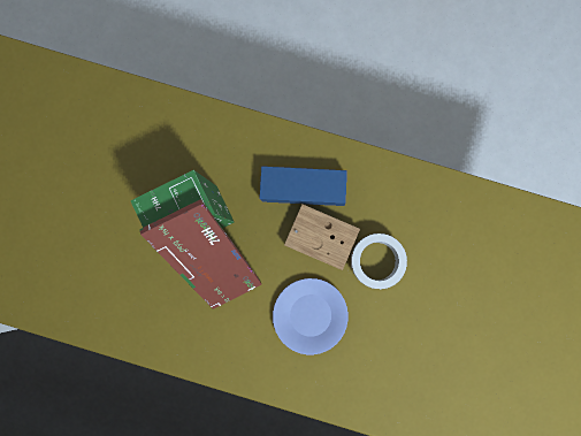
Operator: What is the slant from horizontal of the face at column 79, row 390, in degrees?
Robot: 90°
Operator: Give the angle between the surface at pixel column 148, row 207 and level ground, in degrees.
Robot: 0°
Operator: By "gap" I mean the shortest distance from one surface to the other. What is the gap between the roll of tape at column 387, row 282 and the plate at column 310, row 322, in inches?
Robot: 2 in
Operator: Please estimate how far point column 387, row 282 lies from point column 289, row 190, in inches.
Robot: 10 in
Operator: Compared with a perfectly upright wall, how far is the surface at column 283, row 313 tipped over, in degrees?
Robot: 64°
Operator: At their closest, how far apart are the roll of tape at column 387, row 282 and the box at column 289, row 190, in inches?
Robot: 3 in
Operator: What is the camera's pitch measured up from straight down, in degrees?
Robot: 7°
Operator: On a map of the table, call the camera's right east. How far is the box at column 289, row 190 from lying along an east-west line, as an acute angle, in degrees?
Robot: 3°
